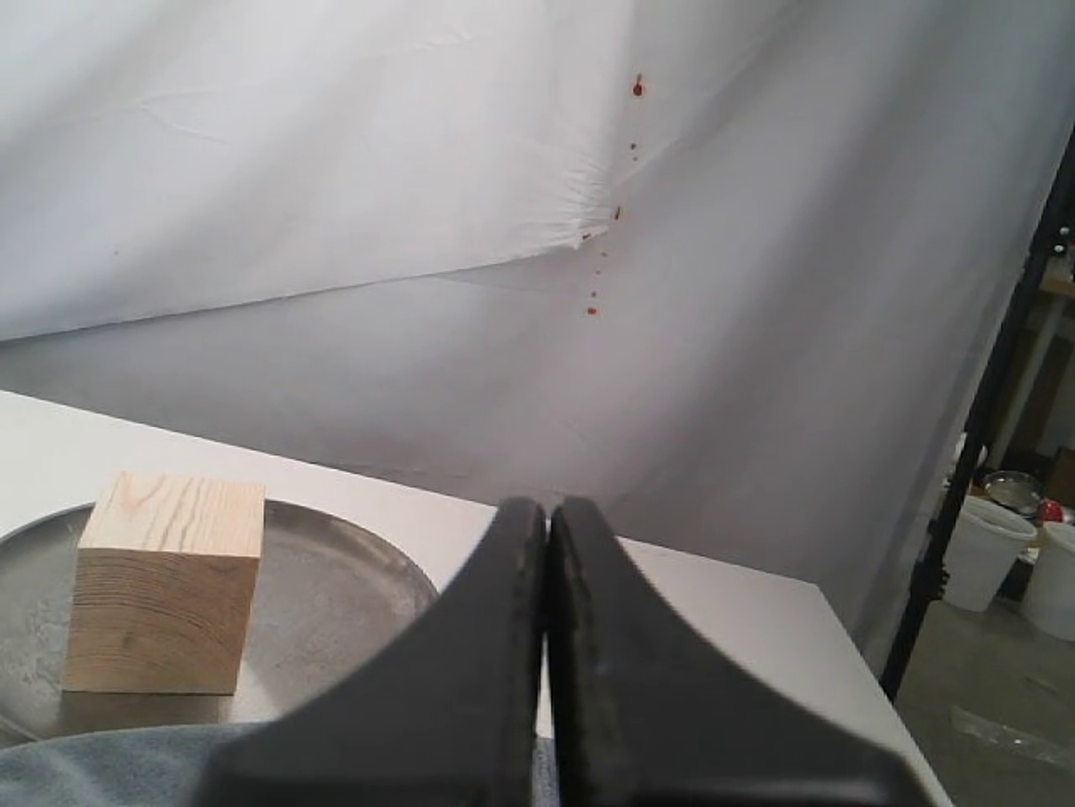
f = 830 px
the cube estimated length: 11.1 centimeters
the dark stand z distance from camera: 96.3 centimeters
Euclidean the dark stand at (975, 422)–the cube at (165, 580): 88.8 centimeters
